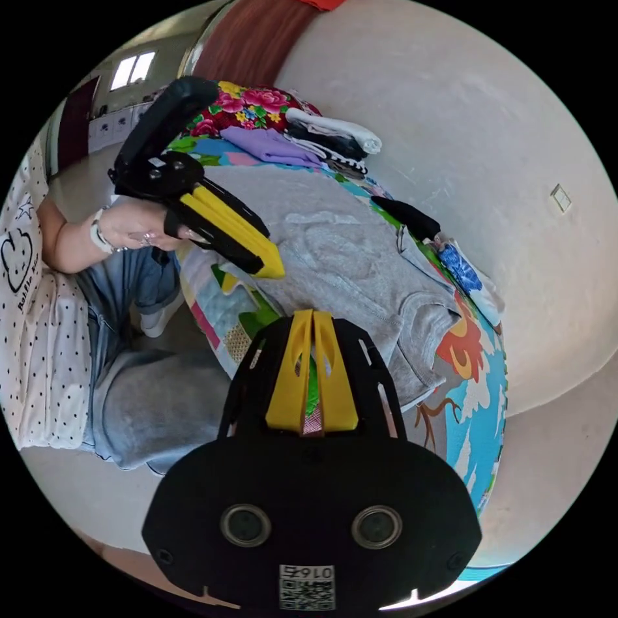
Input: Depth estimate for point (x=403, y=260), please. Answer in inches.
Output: 15.8 inches.
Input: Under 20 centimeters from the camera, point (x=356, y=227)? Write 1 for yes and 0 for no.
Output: 0
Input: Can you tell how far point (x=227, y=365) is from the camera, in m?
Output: 0.233 meters.
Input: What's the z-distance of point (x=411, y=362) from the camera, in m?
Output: 0.216 meters.
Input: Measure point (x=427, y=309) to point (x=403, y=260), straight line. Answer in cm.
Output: 14.9 centimeters.
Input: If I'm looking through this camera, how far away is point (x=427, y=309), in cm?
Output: 31.0 centimeters.
